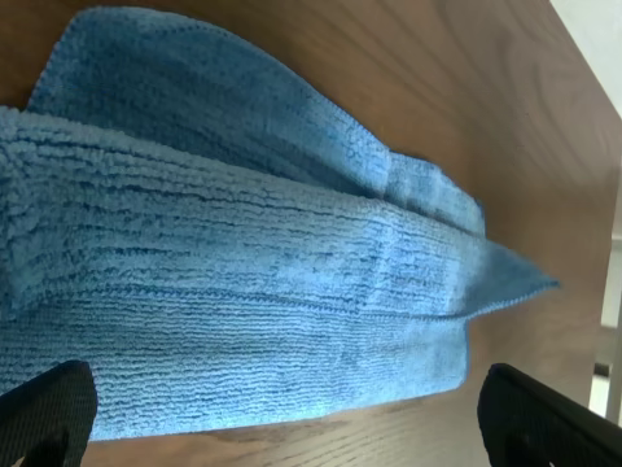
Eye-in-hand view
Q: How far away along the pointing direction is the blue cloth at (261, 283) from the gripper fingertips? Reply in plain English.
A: Around 6.1 cm forward.
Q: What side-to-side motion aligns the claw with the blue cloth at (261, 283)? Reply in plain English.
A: My estimate is 0.7 cm left.
